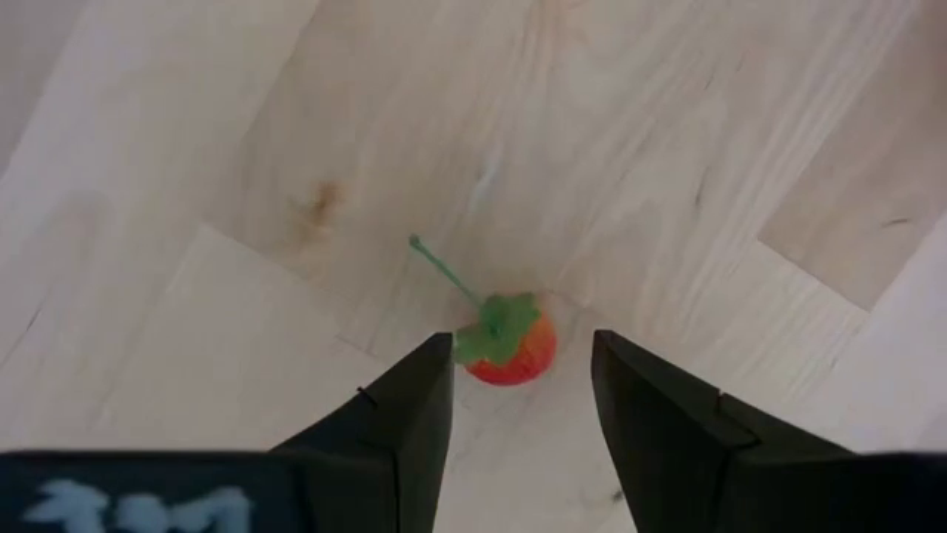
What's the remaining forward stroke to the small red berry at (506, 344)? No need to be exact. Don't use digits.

one inch

